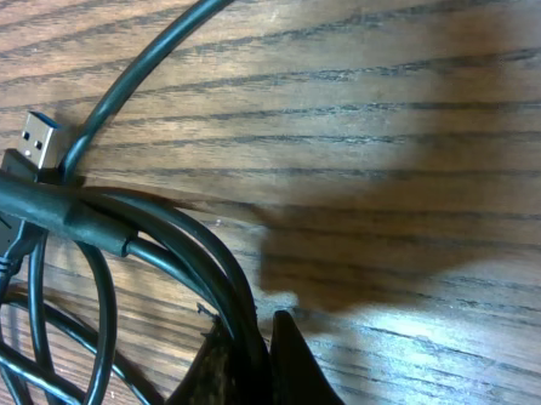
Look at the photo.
The silver-ended USB plug measures 1.3 centimetres across.
The z-distance from the camera to the silver-ended USB plug is 11.5 centimetres.
